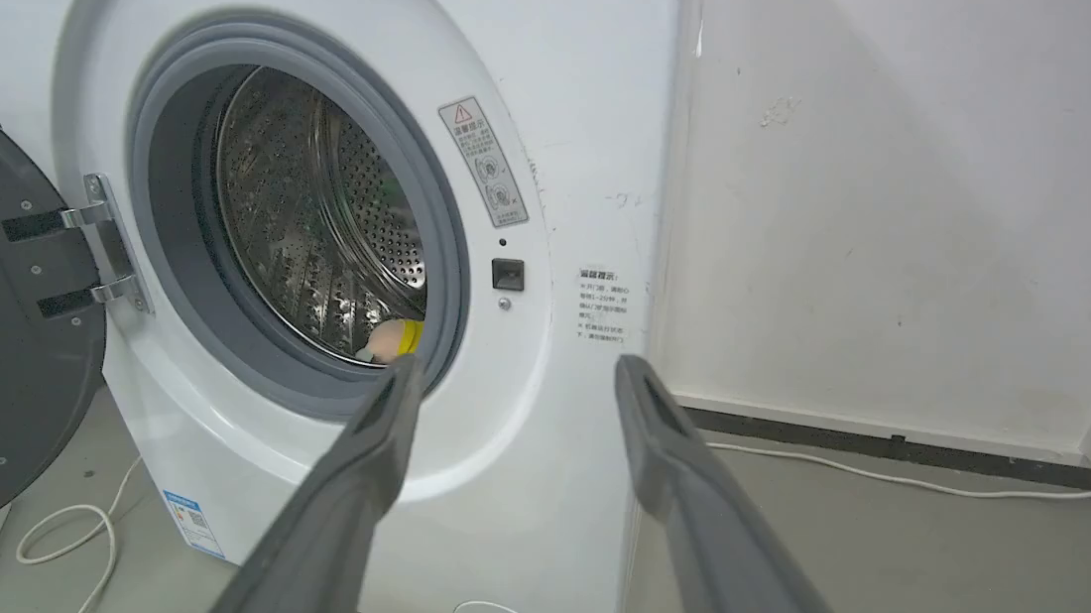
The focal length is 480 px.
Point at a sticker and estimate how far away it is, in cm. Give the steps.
Location: (461, 113)
Edges: (456, 102), (515, 223)
Size in pixels = sqrt((515 - 456)^2 + (223 - 102)^2) = 135 px
Actual size: about 8.2 cm
Distance = focal length * actual size / size in pixels = 480 * 8.2 / 135 = 29.2 cm
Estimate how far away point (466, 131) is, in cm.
30.2
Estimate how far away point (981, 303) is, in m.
0.669
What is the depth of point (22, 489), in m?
0.467
